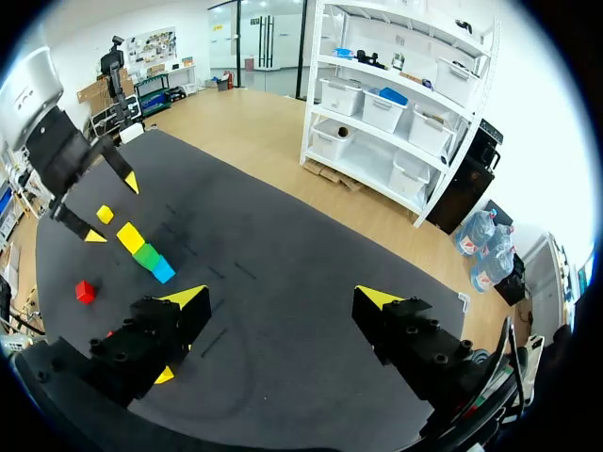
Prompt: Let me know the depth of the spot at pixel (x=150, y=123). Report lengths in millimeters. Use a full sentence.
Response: Looking through the camera, the spot at pixel (x=150, y=123) is about 2222 millimeters away.

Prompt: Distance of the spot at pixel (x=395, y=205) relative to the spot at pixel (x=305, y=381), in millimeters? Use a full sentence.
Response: distance from the spot at pixel (x=305, y=381) to the spot at pixel (x=395, y=205) is roughly 1511 millimeters

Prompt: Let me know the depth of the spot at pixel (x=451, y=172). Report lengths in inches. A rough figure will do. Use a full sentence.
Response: The spot at pixel (x=451, y=172) sits 36 inches from the camera.

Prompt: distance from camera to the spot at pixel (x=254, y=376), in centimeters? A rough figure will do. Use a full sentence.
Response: Measured from the camera, the spot at pixel (x=254, y=376) is 20 centimeters away.

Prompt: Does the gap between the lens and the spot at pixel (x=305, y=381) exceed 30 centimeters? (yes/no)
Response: no

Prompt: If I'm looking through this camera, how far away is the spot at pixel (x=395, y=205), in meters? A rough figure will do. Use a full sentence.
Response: In camera coordinates, the spot at pixel (x=395, y=205) has a depth of 1.42 meters.

